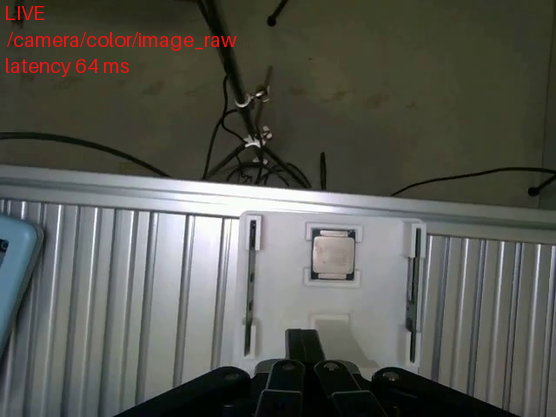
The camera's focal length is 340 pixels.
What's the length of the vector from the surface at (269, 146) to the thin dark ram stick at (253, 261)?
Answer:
around 91.2 cm
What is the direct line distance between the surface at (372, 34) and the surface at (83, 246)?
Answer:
around 125.6 cm
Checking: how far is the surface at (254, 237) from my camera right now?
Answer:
around 34.3 cm
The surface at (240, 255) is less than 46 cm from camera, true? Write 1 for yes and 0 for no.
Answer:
1
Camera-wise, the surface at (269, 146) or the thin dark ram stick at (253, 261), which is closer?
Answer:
the thin dark ram stick at (253, 261)
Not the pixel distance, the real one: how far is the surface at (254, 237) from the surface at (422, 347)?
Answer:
around 22.1 cm
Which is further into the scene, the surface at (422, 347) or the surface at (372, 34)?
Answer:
the surface at (372, 34)
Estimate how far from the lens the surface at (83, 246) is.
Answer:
around 36.9 cm
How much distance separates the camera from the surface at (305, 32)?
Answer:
around 124.6 cm
